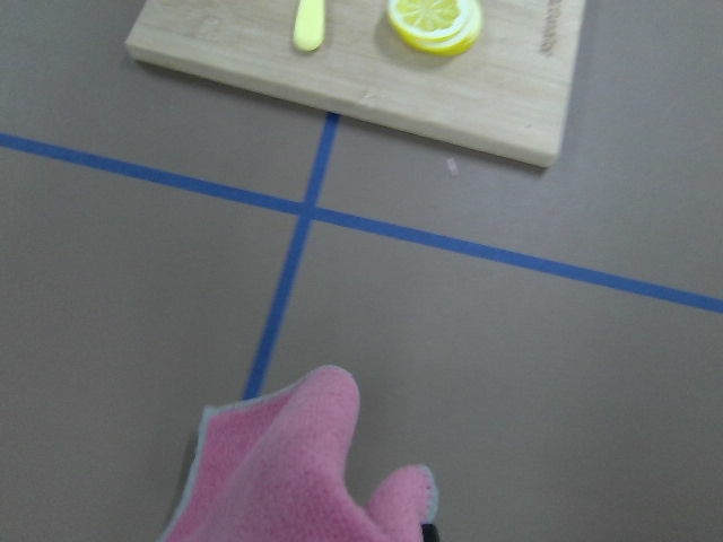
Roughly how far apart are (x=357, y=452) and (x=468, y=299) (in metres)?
0.12

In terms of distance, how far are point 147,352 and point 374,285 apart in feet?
0.50

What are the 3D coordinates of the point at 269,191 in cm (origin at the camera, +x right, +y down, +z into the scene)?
(-6.7, -5.6, 37.2)

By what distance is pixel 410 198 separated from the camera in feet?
1.24

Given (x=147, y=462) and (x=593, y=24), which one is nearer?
(x=147, y=462)

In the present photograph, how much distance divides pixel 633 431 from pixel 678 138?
0.752ft

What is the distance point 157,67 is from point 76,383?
0.778 feet

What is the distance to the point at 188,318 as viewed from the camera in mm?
342

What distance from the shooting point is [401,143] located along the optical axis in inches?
15.34

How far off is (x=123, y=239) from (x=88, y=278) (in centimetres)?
3.4

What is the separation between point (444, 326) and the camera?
1.150ft

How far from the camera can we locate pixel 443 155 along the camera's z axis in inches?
15.30

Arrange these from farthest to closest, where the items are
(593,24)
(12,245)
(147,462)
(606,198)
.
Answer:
(593,24) > (606,198) > (12,245) > (147,462)

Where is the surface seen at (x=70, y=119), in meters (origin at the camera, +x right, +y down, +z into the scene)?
(-0.213, -0.110, 0.380)

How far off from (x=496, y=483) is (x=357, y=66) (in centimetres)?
30.4

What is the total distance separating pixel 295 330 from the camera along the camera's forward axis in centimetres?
34.4

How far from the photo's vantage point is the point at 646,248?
37.6 cm

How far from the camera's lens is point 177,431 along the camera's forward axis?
0.32 metres

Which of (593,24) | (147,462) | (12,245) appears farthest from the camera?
(593,24)

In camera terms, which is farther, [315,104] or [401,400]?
[315,104]

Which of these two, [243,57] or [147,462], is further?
[243,57]

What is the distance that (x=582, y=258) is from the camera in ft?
1.22

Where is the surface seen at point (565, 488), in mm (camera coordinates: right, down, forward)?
(126, 137, 325)
